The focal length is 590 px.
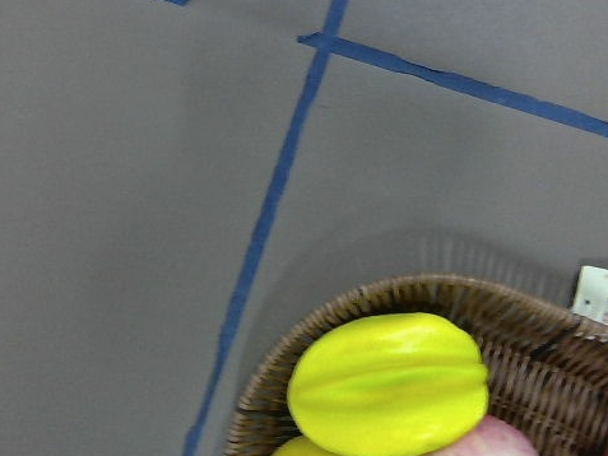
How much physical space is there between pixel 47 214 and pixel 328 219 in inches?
6.87

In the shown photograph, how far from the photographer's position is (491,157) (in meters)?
0.354

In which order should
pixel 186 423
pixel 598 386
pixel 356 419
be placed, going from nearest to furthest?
pixel 356 419 → pixel 598 386 → pixel 186 423

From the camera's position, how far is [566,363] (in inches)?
13.48

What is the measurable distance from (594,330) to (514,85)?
0.148m

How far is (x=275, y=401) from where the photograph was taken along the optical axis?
0.339 meters

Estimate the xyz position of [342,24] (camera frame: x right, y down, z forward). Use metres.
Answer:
(0.023, -0.124, 0.353)

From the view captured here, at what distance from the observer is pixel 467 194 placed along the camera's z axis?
35.6 centimetres

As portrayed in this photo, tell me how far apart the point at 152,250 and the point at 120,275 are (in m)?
0.026

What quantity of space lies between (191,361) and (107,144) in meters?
0.144

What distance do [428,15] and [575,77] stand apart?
96 mm

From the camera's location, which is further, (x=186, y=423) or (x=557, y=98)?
(x=186, y=423)

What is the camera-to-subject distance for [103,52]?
0.361 m

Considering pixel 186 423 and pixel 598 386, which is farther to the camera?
pixel 186 423

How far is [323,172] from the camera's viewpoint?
14.16 inches

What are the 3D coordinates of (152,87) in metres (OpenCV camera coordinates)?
(-0.094, -0.087, 0.361)

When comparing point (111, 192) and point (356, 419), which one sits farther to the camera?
point (111, 192)

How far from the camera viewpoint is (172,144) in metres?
0.363

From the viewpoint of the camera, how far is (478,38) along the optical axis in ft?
1.149

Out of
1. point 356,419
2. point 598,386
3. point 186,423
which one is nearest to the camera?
point 356,419

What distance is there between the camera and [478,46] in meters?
0.350

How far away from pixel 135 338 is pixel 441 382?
18.9 centimetres

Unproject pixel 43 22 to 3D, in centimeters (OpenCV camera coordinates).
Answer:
(-16.2, -12.8, 36.2)
